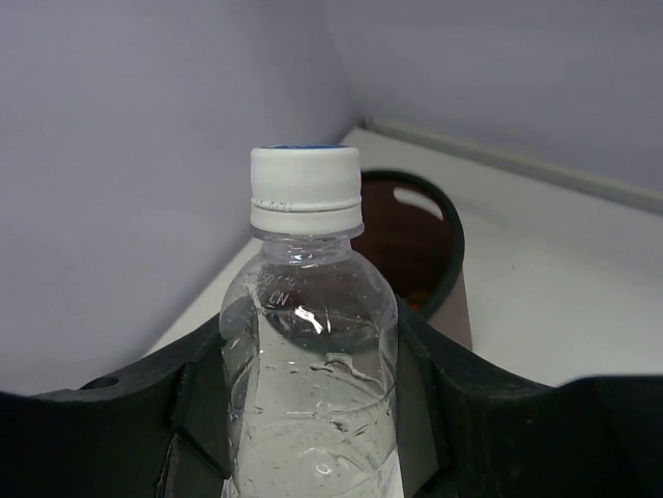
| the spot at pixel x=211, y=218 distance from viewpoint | 75 centimeters. |
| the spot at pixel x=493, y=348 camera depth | 51 centimeters. |
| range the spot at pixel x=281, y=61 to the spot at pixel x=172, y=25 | 20 centimeters. |
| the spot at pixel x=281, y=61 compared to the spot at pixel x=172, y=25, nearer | The spot at pixel x=172, y=25. |
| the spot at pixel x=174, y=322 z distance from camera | 77 centimeters. |
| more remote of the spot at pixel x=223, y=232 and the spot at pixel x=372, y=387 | The spot at pixel x=223, y=232. |
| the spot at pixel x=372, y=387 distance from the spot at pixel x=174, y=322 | 74 centimeters. |
